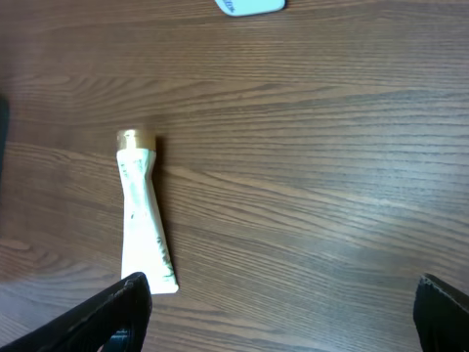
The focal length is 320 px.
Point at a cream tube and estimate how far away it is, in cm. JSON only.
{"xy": [145, 249], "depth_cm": 39.2}
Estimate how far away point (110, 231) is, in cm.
45.8
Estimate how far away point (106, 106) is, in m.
0.488
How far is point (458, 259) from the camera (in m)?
0.306
